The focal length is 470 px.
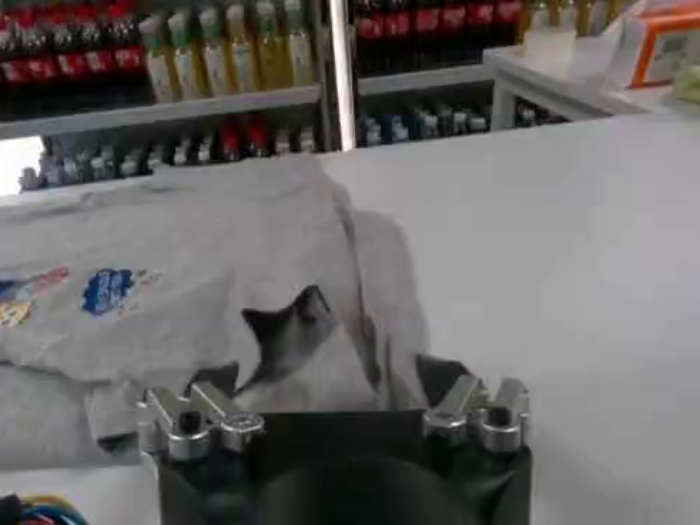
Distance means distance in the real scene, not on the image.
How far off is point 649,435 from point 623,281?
0.409 feet

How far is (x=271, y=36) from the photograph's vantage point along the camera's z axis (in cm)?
118.0

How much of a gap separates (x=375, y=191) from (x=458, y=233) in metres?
0.110

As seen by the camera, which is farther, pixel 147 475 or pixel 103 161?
pixel 103 161

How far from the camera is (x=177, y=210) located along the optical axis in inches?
17.81

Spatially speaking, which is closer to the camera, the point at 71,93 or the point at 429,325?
the point at 429,325

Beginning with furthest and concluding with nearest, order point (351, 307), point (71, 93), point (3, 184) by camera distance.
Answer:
point (3, 184) → point (71, 93) → point (351, 307)

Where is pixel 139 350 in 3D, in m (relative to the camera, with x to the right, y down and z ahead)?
(-0.129, 0.053, 0.278)

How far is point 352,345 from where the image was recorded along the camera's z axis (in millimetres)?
269

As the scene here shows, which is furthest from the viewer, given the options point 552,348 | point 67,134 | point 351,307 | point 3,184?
point 3,184

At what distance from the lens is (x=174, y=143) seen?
1421 millimetres

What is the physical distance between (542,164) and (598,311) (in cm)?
24.2

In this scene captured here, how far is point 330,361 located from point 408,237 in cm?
15.5

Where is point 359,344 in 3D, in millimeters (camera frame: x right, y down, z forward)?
(5, 48, 276)

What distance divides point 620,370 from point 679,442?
0.044 m

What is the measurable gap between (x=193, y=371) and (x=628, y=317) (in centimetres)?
25.2

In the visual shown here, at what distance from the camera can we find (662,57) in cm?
70.8

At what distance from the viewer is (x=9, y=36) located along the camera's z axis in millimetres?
1105

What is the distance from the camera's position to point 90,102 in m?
1.195

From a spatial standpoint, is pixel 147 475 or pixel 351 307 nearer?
pixel 147 475

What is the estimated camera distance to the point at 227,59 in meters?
1.184

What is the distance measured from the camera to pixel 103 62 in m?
1.142

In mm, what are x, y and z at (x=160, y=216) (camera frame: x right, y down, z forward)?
(-183, -45, 445)
